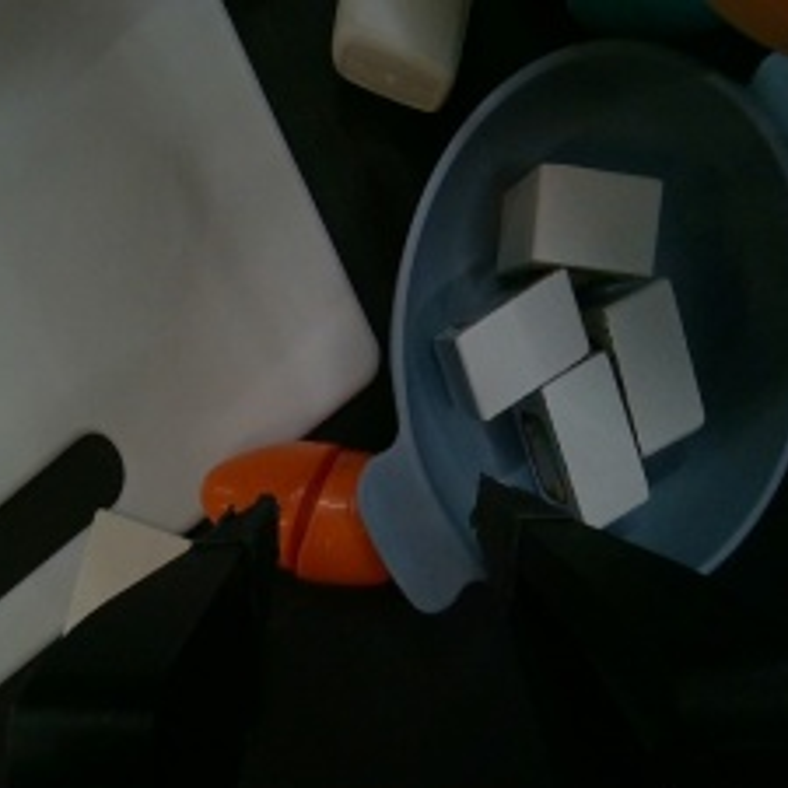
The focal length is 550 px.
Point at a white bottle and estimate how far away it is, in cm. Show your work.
Location: (401, 50)
Endpoints: (334, 56), (457, 56)
Span in the image = 457 - 334 = 123 px
Actual span ≈ 3.6 cm
Depth = focal length · actual span / span in the image = 550 · 3.6 / 123 = 16.1 cm
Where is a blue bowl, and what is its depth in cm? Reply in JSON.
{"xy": [730, 232], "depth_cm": 15.8}
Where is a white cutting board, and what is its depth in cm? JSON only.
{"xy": [113, 229], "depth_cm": 18.7}
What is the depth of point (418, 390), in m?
0.166
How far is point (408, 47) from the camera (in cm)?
15.7
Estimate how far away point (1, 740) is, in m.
0.200
